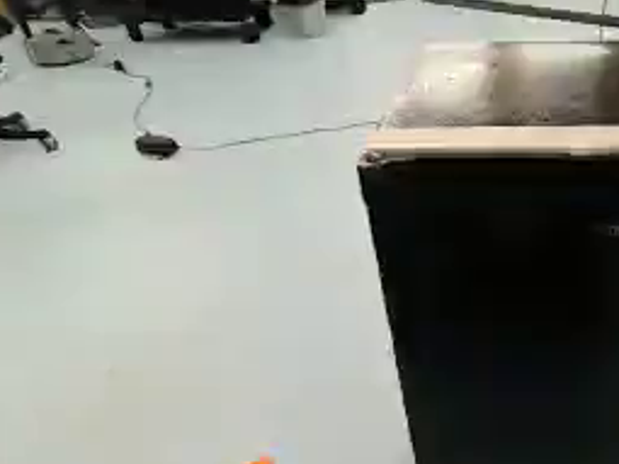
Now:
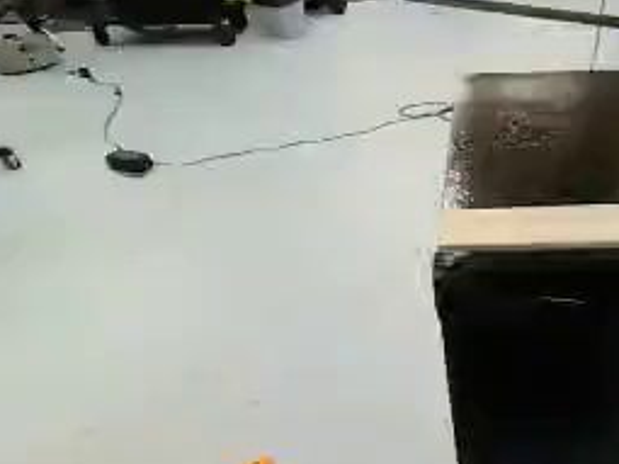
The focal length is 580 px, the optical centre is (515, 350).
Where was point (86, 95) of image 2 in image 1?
[119, 86]
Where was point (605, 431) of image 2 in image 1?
[500, 306]
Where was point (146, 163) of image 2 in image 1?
[172, 147]
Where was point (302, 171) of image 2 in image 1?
[314, 156]
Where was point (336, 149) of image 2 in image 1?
[347, 137]
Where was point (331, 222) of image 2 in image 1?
[338, 202]
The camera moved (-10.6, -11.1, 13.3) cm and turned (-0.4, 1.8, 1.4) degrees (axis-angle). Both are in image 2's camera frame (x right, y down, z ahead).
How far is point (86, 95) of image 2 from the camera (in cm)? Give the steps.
In image 1: (119, 86)
Lens distortion: too large to triangulate
Estimated depth ≈ 336.8 cm
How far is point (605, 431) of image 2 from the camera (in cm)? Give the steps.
In image 1: (500, 306)
Lens distortion: small
Without the rotation = (500, 306) rotated by (0.4, -1.8, -1.4) degrees = (481, 302)
Shift in y = 302 - 431 = -129 px
Pixels from centre = 302 - 350 = -48 px
Depth = (focal length · move down - pixels from centre · move ahead) / shift = (580 · (-11.1) - (-48) · 13.3) / (-129) = (-6438 - (-638.4)) / (-129) = -5799.6 / (-129) = 45.0 cm
